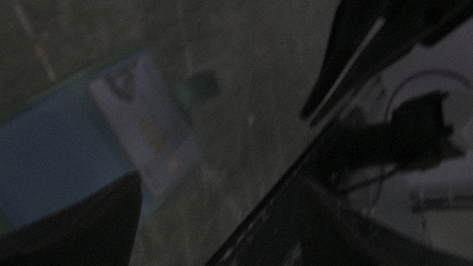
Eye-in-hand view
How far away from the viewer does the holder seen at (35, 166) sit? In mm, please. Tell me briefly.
Approximately 194 mm.
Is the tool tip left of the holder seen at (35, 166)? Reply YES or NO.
NO.
